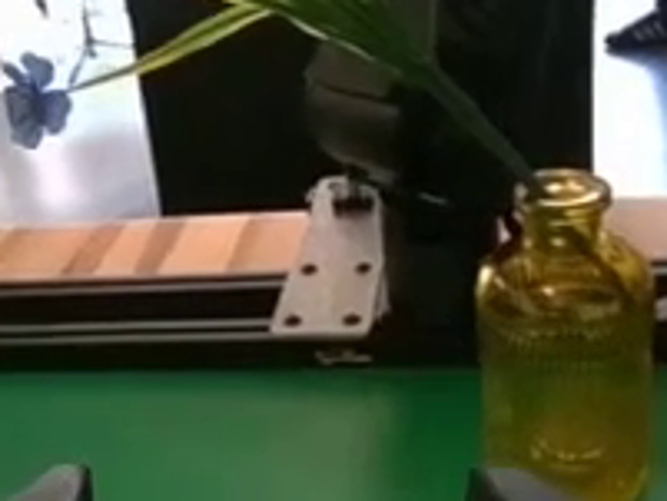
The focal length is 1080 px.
The nearer to the camera, of pixel 373,207 and pixel 443,476, is pixel 443,476.
The image puts pixel 223,164 at a depth of 1766 mm.
Seen from the camera, pixel 220,91 lies further off than pixel 306,359 by about 1173 mm.
The depth at pixel 366,134 is 480 mm.
